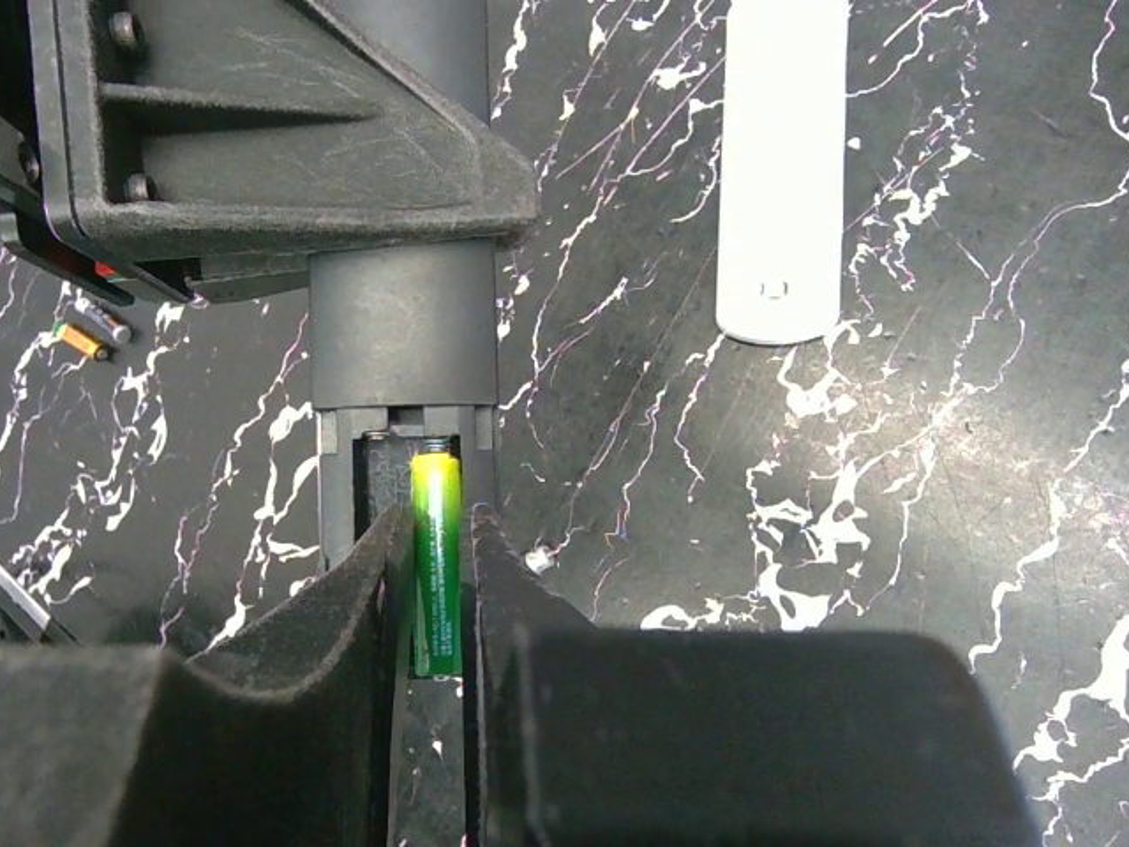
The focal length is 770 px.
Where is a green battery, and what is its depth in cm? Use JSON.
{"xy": [434, 466], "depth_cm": 14.8}
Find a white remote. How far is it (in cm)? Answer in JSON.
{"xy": [789, 34], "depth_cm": 29.8}
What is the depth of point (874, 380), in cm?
29.3
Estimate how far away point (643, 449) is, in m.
0.328
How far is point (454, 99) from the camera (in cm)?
15.4
